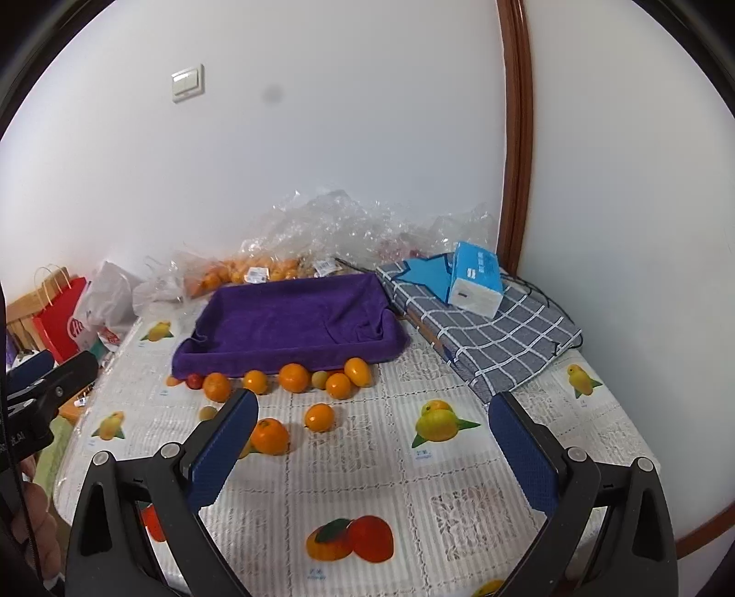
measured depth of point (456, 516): 217 millimetres.
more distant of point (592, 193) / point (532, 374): Point (592, 193).
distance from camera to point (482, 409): 328 millimetres.
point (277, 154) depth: 547 millimetres.
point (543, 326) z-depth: 410 millimetres.
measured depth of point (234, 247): 640 millimetres.
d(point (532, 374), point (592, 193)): 397 millimetres.
